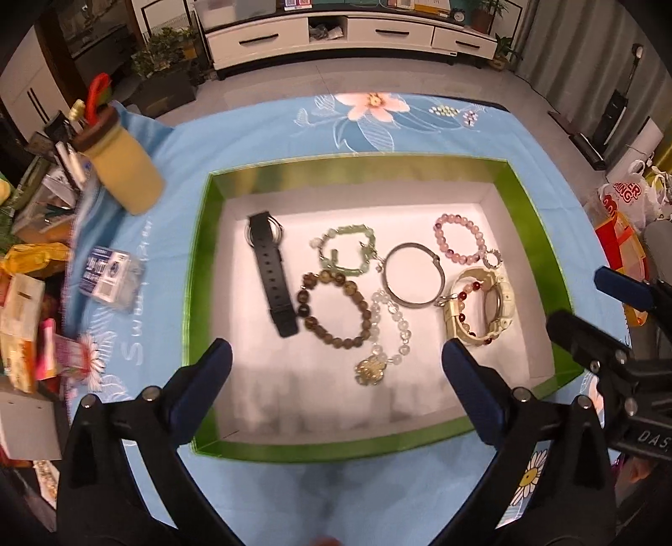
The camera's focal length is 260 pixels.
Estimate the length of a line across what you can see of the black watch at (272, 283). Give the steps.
True size ≈ 11.0 cm
Edge pixels: (261, 212), (282, 338)
Apparent size = √((282 − 261)² + (338 − 212)²) = 128 px
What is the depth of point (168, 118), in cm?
109.6
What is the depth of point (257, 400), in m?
0.182
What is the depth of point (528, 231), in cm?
18.4
